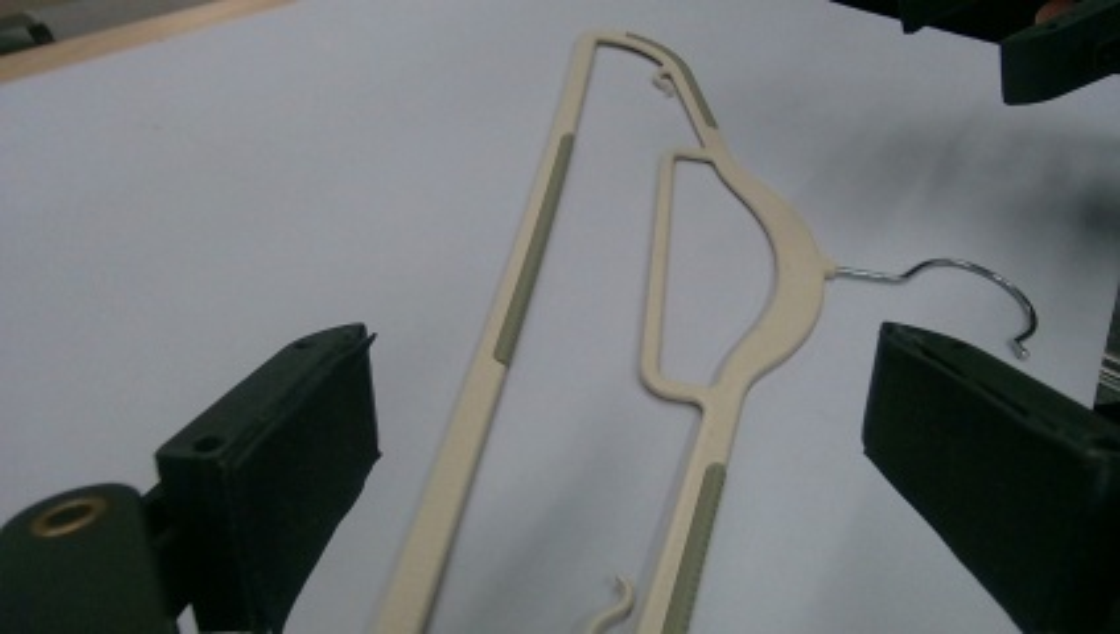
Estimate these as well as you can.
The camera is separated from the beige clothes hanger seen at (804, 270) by 22.9 cm.
